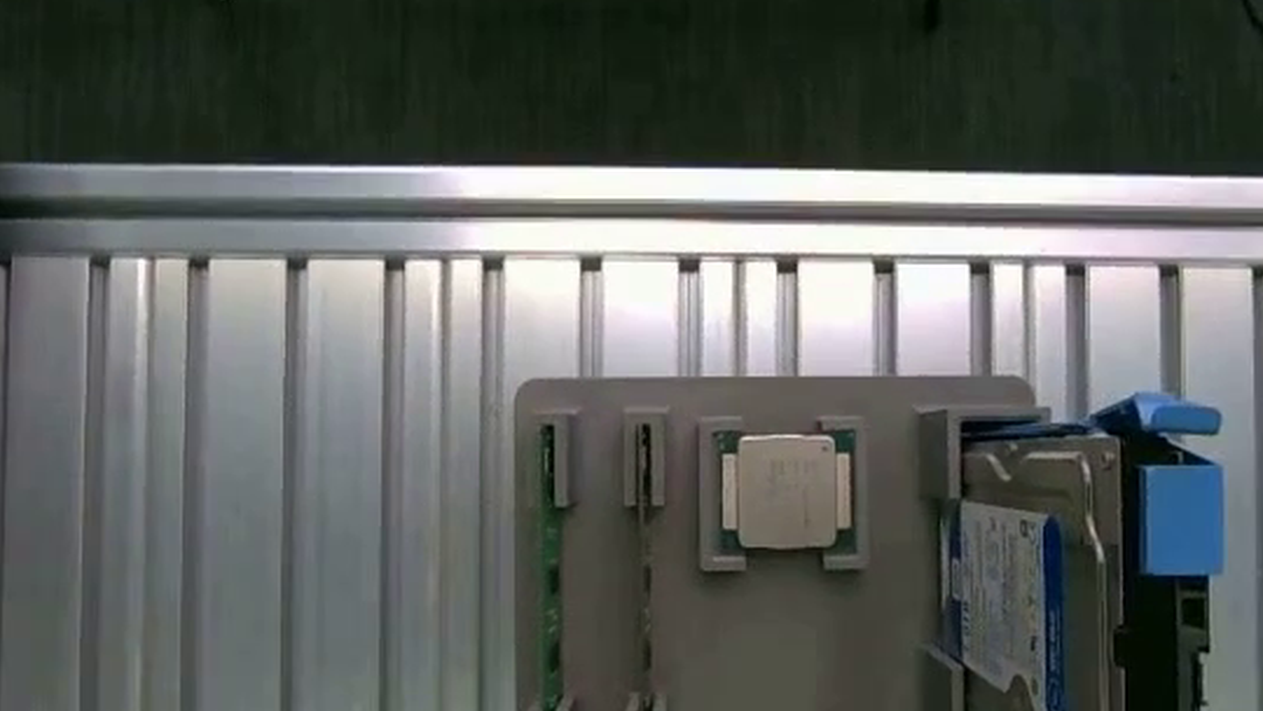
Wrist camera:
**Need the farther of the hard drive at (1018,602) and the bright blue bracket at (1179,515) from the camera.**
The hard drive.

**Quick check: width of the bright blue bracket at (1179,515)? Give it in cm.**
Roughly 2.0 cm.

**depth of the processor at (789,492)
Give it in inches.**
Roughly 13.9 in.

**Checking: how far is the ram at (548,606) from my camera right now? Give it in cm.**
Roughly 34.4 cm.

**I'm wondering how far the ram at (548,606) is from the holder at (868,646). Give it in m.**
Roughly 0.127 m.

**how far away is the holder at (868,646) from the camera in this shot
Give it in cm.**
Roughly 36.4 cm.

